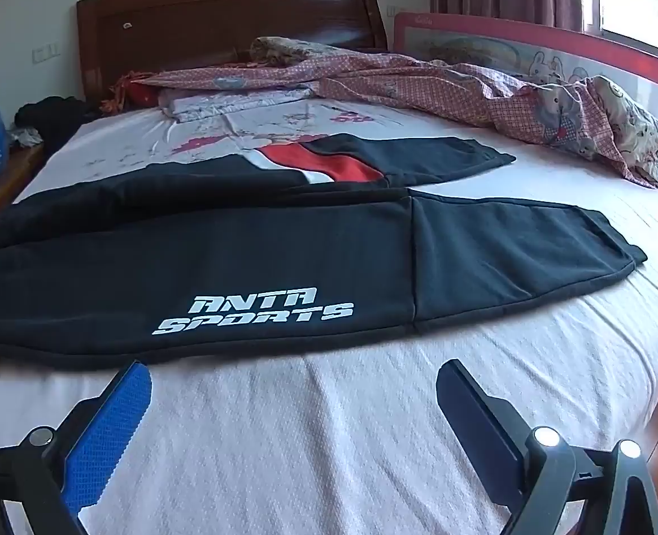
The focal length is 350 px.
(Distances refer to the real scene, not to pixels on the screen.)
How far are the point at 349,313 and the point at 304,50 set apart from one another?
1371mm

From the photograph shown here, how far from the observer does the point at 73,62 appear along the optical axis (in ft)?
3.897

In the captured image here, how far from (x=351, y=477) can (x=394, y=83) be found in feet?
3.260

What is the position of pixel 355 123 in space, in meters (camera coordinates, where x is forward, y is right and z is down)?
(0.720, 0.063, -0.315)

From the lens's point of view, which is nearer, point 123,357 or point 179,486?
point 179,486

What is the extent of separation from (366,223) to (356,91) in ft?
2.601

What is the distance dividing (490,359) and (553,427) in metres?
0.068

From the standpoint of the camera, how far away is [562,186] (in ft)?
1.568

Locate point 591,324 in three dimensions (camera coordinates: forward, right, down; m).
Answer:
(0.240, 0.232, 0.049)

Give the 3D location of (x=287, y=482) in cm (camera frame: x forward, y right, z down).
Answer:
(15.4, -1.9, 11.0)

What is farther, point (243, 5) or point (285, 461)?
point (243, 5)

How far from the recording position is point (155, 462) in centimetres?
15.3

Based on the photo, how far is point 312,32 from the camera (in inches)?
66.67

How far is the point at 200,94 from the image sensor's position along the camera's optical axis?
3.484 feet

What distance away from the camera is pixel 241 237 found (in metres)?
0.322

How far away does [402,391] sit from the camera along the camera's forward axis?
0.201 m

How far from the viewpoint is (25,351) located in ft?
0.609

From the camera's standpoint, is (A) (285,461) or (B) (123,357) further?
(B) (123,357)

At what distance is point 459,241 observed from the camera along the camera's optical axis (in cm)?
31.5

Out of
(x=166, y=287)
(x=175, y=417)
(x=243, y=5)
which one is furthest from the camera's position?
(x=243, y=5)

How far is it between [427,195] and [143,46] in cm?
172.9

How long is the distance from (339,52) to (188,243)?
4.308 feet

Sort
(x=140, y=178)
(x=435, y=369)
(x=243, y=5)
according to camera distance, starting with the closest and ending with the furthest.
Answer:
(x=435, y=369), (x=140, y=178), (x=243, y=5)
